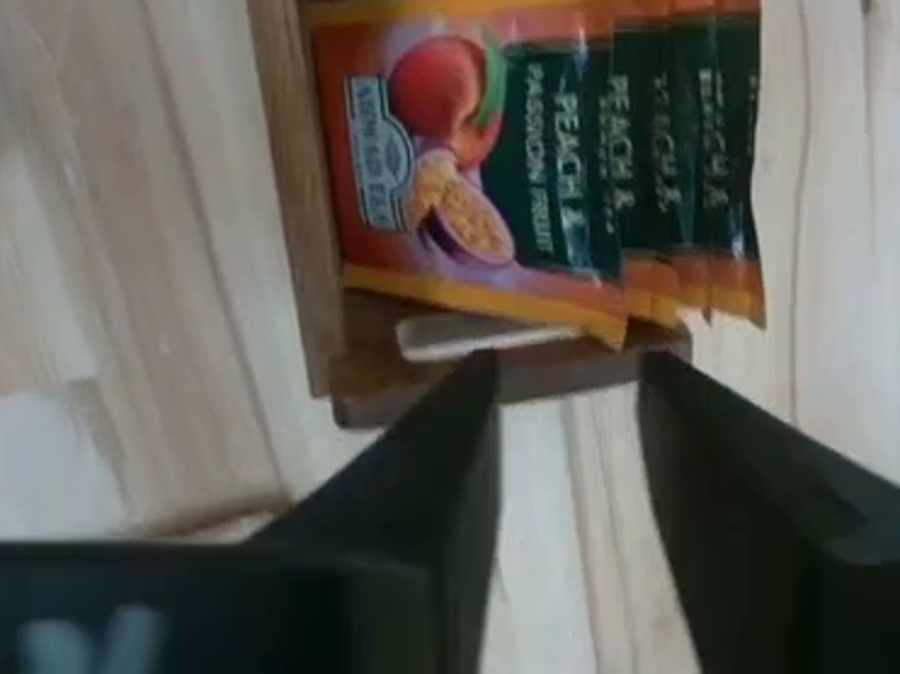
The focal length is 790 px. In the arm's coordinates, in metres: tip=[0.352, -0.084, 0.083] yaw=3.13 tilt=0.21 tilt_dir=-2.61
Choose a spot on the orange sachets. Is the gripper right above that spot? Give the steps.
Orange sachets: at (542, 139)
Spot straight below the gripper: (520, 300)
Error right in the picture ≈ 0.003 m
Error up in the picture ≈ 0.029 m
Picture right, in the arm's axes = (cos(yaw), sin(yaw)) = (cos(3.13), sin(3.13)) = (-1.000, 0.012)
Picture up, in the arm's axes = (-sin(yaw), cos(yaw)) = (-0.012, -1.000)
Move = error right × picture right + error up × picture up = 0.003 × (-1.000, 0.012) + 0.029 × (-0.012, -1.000) = (-0.003, -0.029) m
Goal = tip + move = (0.352, -0.084) + (-0.003, -0.029) = (0.349, -0.113) m
Length of the move = √((-0.003)² + (-0.029)²) = 0.029 m
Lined up (within 0.02 m)? 0.029 ≥ 0.02, so no
